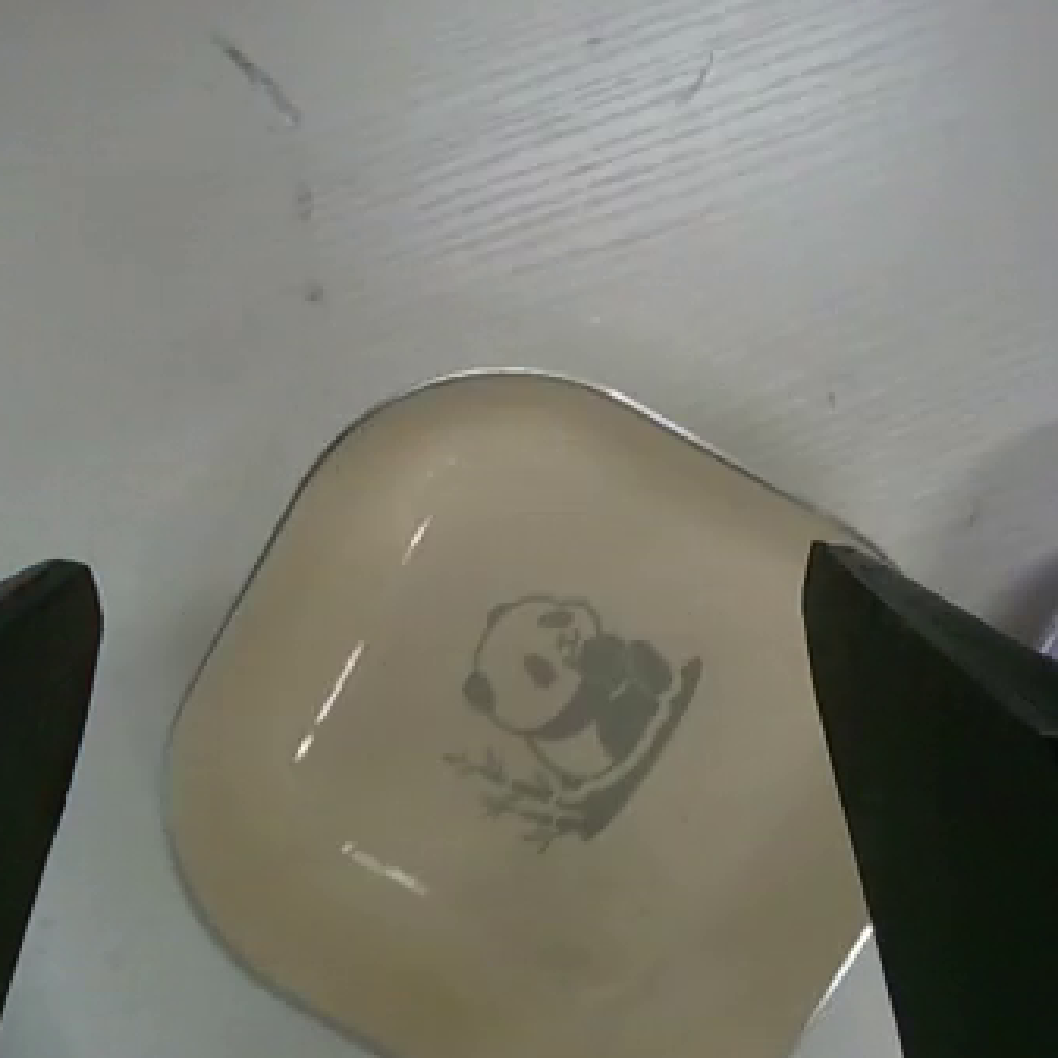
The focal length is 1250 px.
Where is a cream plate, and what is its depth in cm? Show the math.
Pixel: (503, 808)
Endpoints: (387, 1057), (721, 463)
Size in pixels = √((721 - 387)² + (1057 - 463)²) = 681 px
Physical size ≈ 16.1 cm
Distance = focal length · physical size / size in pixels = 1250 · 16.1 / 681 = 29.6 cm
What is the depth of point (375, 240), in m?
0.28
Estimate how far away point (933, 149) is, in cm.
27.0
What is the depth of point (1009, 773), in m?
0.09
